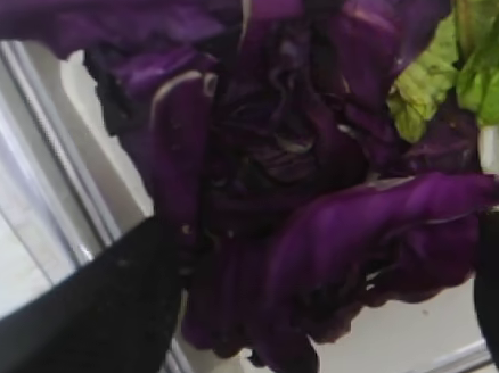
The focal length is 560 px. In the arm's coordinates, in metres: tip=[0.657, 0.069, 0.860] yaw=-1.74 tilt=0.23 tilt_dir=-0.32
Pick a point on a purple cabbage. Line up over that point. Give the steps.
Purple cabbage: at (300, 140)
Spot straight below the gripper: (322, 203)
Offset right in the image ≈ -0.007 m
Offset up in the image ≈ 0.017 m
Image right, in the arm's axes = (cos(yaw), sin(yaw)) = (cos(-1.74), sin(-1.74)) = (-0.168, -0.986)
Image up, in the arm's axes = (-sin(yaw), cos(yaw)) = (0.986, -0.168)
Move = offset right × image right + offset up × image up = -0.007 × (-0.168, -0.986) + 0.017 × (0.986, -0.168) = (0.018, 0.004) m
Goal = tip + move = (0.657, 0.069) + (0.018, 0.004) = (0.675, 0.073) m
Distance to move = √(0.018² + 0.004²) = 0.018 m
Lined up before the move (within 0.02 m)? 0.018 < 0.02, so yes
